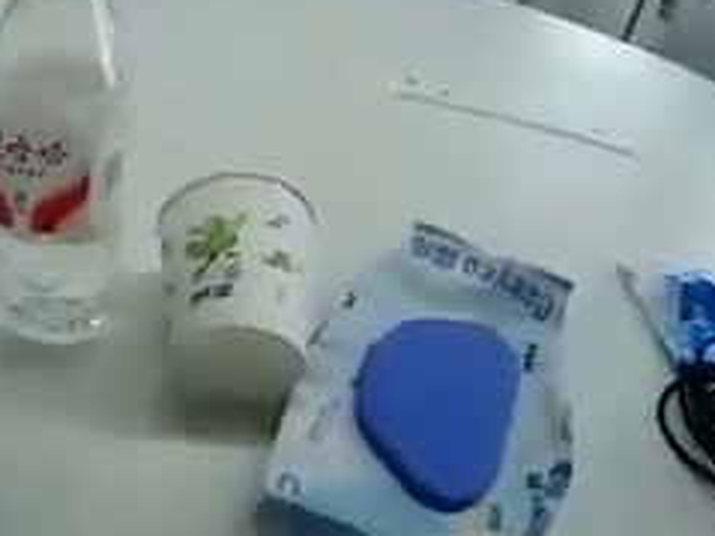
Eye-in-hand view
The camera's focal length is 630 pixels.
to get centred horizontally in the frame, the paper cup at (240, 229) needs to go right.
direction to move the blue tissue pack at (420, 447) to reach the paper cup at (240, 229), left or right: left
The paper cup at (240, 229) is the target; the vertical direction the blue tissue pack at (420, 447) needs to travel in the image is up.
